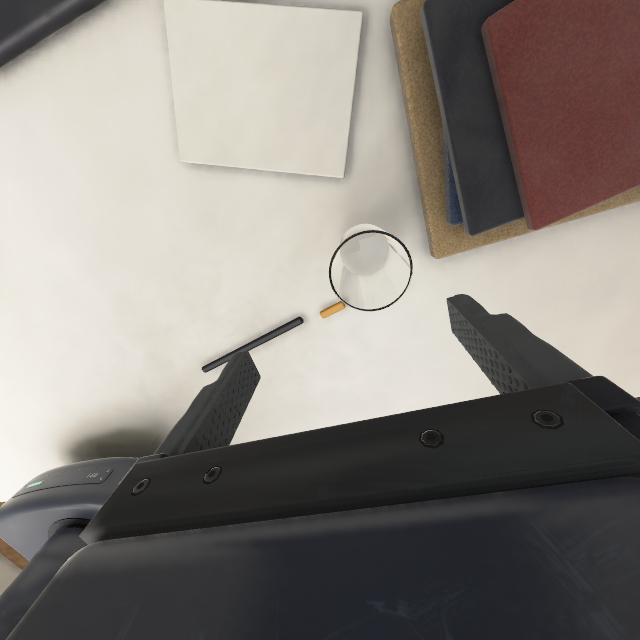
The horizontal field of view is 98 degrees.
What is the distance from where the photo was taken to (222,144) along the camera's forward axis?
0.292 metres

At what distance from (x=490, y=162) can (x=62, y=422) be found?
2.436 feet

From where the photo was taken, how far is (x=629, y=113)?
206mm

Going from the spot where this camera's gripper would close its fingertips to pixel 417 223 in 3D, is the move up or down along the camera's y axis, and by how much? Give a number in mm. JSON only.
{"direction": "up", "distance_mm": 120}

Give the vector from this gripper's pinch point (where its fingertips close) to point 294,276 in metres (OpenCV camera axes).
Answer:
(-0.046, -0.067, 0.197)

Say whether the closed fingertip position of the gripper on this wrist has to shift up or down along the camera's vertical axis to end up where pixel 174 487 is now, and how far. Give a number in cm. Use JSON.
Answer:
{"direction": "down", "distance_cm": 2.8}

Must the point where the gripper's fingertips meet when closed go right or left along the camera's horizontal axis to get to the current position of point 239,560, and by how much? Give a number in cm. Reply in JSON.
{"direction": "left", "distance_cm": 2.7}

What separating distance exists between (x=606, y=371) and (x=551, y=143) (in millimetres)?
320

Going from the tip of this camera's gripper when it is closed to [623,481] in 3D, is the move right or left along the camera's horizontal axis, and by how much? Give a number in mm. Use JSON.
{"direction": "right", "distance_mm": 29}

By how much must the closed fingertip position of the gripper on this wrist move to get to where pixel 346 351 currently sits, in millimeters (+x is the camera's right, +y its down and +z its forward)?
(23, 32, 235)

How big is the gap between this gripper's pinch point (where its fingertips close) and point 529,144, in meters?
0.222

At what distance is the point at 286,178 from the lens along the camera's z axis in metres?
0.307

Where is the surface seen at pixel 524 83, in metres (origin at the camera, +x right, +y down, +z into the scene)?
(0.150, -0.174, 0.204)

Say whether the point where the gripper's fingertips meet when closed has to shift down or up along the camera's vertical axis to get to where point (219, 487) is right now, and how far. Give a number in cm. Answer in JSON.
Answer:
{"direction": "down", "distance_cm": 2.5}

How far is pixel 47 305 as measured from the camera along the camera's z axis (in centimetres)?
40.5

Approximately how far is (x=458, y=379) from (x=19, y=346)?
0.674 metres

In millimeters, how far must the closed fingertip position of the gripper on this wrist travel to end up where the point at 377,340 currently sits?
233

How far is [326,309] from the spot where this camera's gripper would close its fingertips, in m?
0.207

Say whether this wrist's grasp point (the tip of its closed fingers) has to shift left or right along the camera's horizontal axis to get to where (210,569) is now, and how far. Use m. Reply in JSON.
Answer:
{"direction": "left", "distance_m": 0.032}

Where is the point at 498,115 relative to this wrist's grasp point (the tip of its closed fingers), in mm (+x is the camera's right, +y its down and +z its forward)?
(130, -176, 69)
